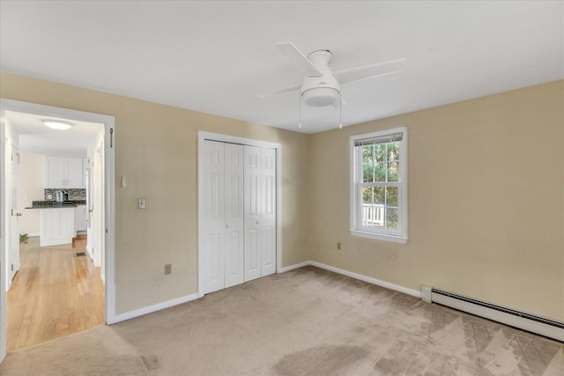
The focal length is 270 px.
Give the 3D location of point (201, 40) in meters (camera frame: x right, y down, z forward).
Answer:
(-0.54, -1.00, 1.81)

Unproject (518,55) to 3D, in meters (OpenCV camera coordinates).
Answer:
(1.77, -1.00, 2.01)

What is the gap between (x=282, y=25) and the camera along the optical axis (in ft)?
5.40

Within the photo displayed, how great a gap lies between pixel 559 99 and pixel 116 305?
4.76 m

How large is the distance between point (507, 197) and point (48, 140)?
728 centimetres

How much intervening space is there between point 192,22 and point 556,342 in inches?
155

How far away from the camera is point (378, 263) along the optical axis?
152 inches

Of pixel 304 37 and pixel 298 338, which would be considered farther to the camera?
pixel 298 338

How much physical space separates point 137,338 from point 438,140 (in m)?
3.88

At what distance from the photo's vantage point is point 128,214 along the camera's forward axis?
2896 millimetres

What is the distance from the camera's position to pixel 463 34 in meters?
1.75

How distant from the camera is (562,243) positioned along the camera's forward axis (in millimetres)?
2465

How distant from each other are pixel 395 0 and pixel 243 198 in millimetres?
3059

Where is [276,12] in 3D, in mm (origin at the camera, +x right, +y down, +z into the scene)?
(-33, -996, 1522)

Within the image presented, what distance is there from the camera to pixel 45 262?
4.90 metres

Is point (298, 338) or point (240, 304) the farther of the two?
point (240, 304)

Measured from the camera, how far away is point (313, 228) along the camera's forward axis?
15.9ft

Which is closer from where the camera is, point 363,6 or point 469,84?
point 363,6

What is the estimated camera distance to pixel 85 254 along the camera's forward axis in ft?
18.4

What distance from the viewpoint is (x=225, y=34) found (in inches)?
68.6

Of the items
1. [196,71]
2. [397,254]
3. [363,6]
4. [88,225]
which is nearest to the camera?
[363,6]

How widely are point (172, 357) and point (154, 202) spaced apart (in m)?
1.61

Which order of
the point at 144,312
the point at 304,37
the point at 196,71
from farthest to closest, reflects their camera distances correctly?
1. the point at 144,312
2. the point at 196,71
3. the point at 304,37
